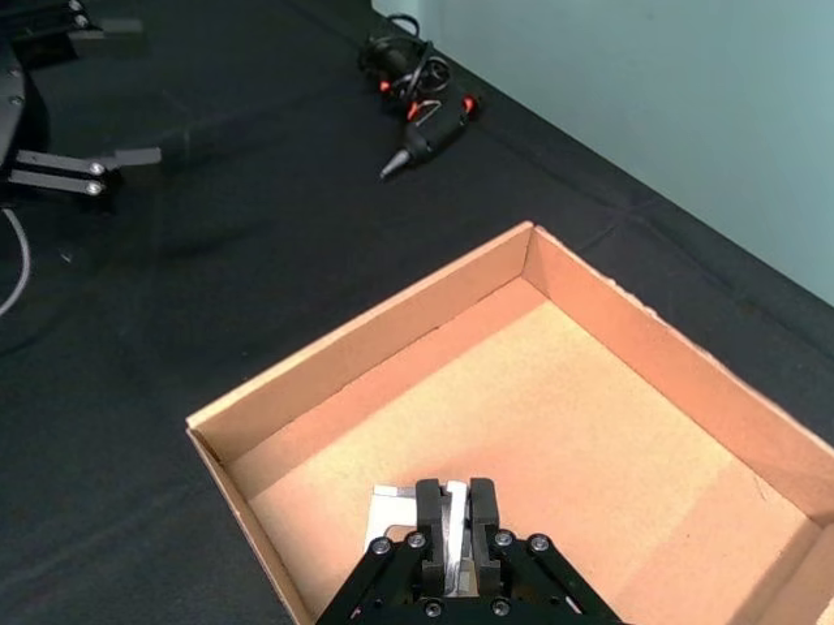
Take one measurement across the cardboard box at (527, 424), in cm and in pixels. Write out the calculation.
True span ≈ 25.4 cm
Edge pixels: (189, 424), (799, 424)
Span in the image = 799 - 189 = 610 px
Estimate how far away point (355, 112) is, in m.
0.419
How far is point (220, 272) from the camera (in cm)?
30.9
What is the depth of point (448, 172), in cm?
37.4
